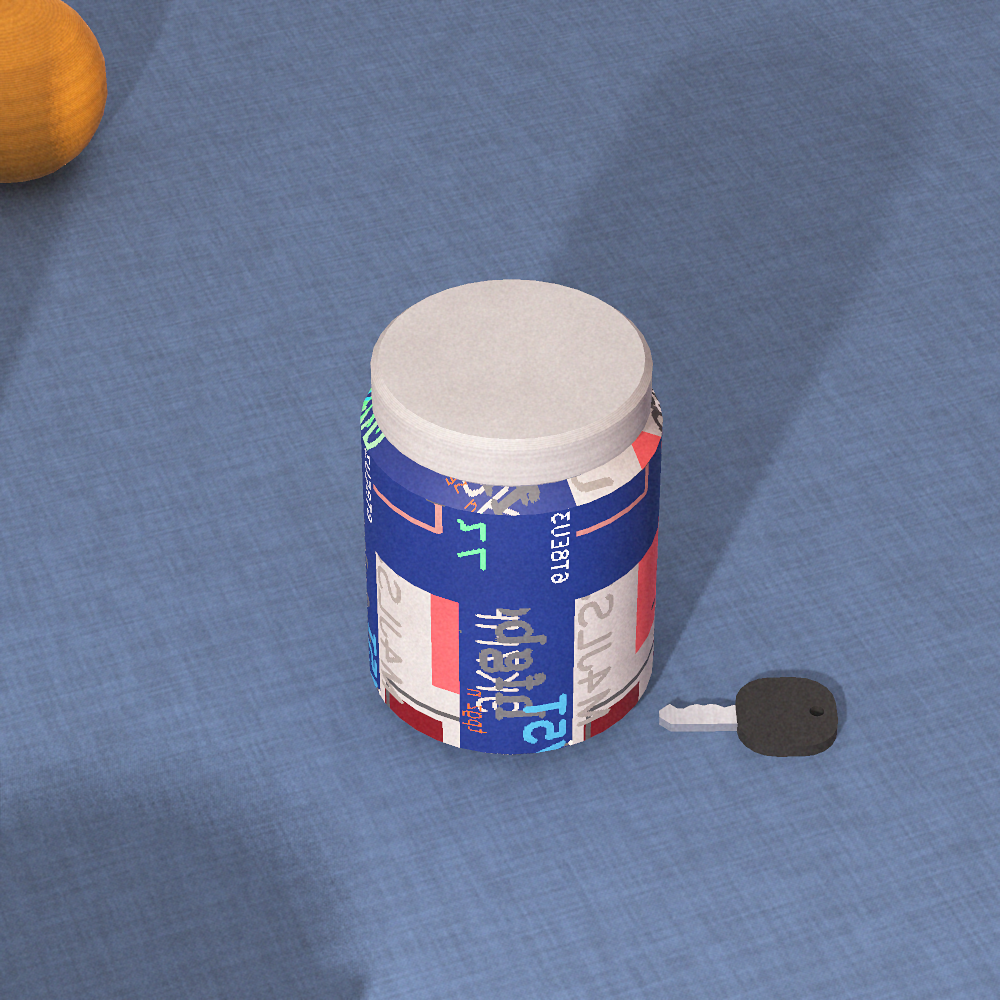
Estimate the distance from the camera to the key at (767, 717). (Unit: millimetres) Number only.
845

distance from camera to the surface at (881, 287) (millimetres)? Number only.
1006

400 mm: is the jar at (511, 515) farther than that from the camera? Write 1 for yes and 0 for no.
1

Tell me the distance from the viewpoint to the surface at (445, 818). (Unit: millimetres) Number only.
821

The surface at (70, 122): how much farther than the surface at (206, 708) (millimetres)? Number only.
171

